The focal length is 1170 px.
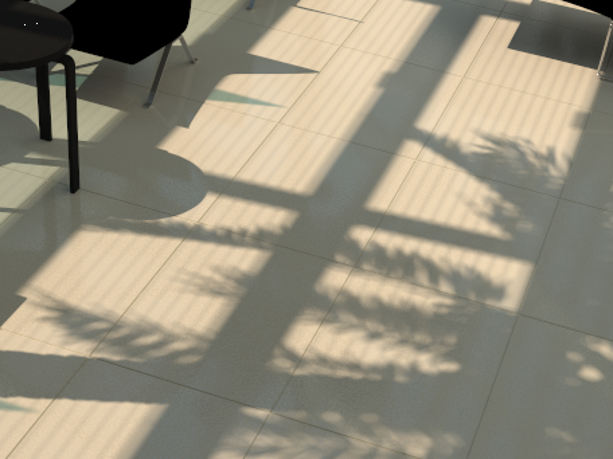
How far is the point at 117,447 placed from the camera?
4538 millimetres

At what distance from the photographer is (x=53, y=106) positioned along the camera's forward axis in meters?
6.68

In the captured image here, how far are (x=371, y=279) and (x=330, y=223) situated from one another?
495 mm

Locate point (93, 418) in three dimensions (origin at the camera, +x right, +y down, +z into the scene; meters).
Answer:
(-0.85, 0.76, 4.66)

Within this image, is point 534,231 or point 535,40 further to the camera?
point 535,40

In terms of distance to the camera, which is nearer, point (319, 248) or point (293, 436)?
point (293, 436)

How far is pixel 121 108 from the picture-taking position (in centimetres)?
674

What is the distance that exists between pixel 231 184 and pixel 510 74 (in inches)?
91.4

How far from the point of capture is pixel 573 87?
7521 mm

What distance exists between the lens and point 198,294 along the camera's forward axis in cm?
539

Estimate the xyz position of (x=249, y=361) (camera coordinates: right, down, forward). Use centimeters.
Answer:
(-25, 57, 504)

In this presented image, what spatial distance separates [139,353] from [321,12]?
3.73 m

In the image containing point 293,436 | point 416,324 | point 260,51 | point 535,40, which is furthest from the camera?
point 535,40

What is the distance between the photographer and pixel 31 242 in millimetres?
5606

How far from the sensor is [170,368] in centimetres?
495

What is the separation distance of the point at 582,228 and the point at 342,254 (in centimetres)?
135

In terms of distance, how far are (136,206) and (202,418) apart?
157 cm

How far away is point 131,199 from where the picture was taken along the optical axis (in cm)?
599

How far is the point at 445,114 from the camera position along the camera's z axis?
706 cm

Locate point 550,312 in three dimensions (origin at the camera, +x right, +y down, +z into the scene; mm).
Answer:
(1162, 395, 5529)

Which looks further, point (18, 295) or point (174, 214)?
point (174, 214)

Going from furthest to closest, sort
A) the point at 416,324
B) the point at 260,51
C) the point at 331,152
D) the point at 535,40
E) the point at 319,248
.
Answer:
the point at 535,40 → the point at 260,51 → the point at 331,152 → the point at 319,248 → the point at 416,324

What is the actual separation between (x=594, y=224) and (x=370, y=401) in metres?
1.98
